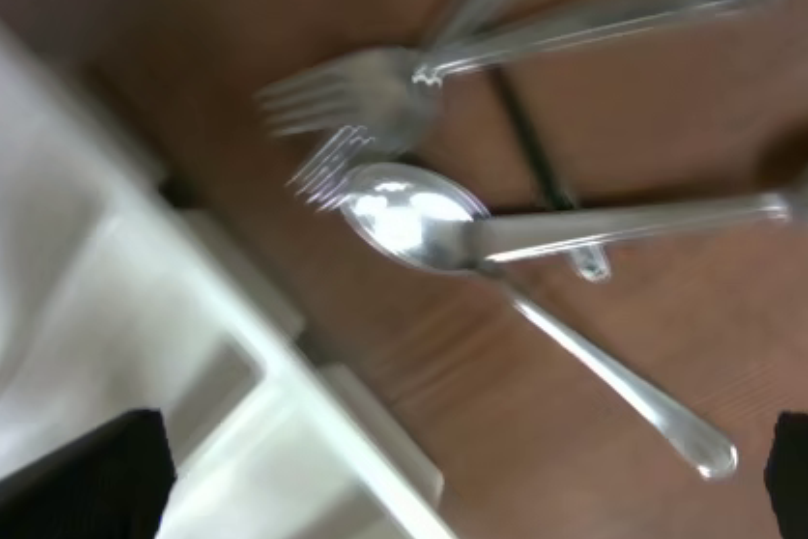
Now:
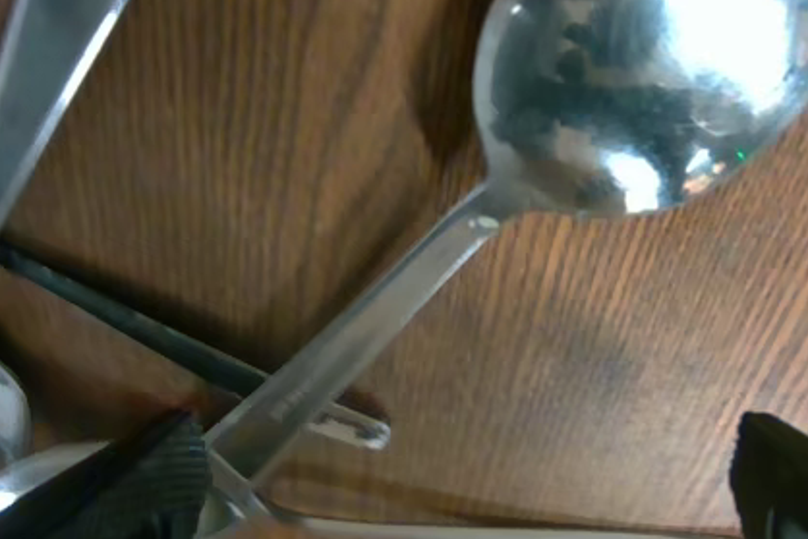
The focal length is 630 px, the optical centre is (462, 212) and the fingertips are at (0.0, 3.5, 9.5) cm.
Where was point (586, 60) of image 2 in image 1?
out of view
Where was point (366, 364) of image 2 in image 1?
[630, 235]
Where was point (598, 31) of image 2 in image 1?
out of view
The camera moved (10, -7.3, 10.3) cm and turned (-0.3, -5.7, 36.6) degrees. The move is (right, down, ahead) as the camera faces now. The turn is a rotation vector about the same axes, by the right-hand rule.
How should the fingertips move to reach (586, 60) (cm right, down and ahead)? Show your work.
In image 1: out of view, so can't triangulate
Estimated depth ≈ 8.4 cm
Right of the camera = (x − centre x) × depth ÷ focal length = (586 − 462) × 8.4 ÷ 630 = 1.7 cm
Down from the camera = (y − centre y) × depth ÷ focal length = (60 − 212) × 8.4 ÷ 630 = -2.0 cm
Offset = (right, down, depth) − fingertips = (1.7, -2.0, 8.4) − (0.0, 3.5, 9.5) = (1.7, -5.5, -1.1) cm
Between the fingers? no
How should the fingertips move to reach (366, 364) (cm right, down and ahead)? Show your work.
In image 1: (630, 235)
Lens distortion: small
Corrected for the turn = (630, 235) rotated by (0.3, 5.7, -36.6) degrees = (674, 105)
Parallax in x = 674 − 366 = 308 px
Pixels from centre = 674 − 462 = 212 px
Depth = (focal length × move right − pixels from centre × move ahead) ÷ parallax = (630 × 10 − 212 × 10.3) ÷ 308 = (6300 − 2183.6) ÷ 308 = 4116.4 ÷ 308 = 13.4 cm
Right of the camera = (x − centre x) × depth ÷ focal length = (366 − 462) × 13.4 ÷ 630 = -2.0 cm
Down from the camera = (y − centre y) × depth ÷ focal length = (364 − 212) × 13.4 ÷ 630 = 3.2 cm
Offset = (right, down, depth) − fingertips = (-2.0, 3.2, 13.4) − (0.0, 3.5, 9.5) = (-2.0, -0.3, 3.9) cm
Between the fingers? no
